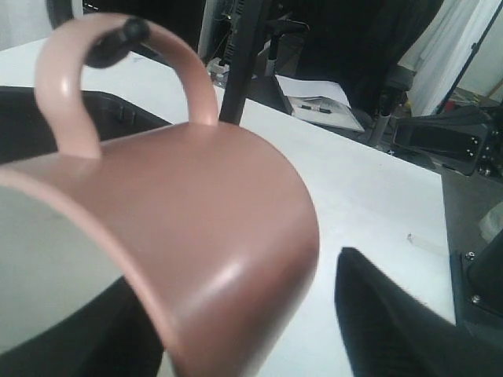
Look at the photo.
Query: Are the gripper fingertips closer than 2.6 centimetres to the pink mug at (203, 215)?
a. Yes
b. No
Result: b
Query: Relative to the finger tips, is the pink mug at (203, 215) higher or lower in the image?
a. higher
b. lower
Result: a
